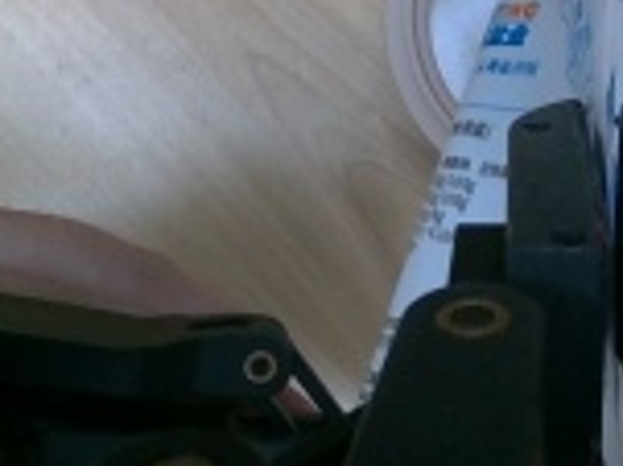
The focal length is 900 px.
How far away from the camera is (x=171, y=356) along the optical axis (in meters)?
0.146

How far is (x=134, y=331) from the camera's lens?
147 mm

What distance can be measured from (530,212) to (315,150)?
0.203 metres

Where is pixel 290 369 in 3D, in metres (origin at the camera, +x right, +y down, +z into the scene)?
(-0.002, 0.022, 0.155)

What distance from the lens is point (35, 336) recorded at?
144 millimetres

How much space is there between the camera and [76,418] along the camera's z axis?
0.150 meters

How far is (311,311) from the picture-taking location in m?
0.290

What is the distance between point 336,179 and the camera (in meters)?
0.285

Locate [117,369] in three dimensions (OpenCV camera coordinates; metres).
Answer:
(-0.027, 0.020, 0.146)

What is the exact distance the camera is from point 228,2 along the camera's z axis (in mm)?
288

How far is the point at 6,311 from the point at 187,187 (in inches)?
5.88

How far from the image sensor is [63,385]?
0.480 ft

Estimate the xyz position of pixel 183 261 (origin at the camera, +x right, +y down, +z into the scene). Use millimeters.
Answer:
(-37, 8, 297)

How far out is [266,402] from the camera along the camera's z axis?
0.153 metres

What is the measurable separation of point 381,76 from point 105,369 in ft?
0.520
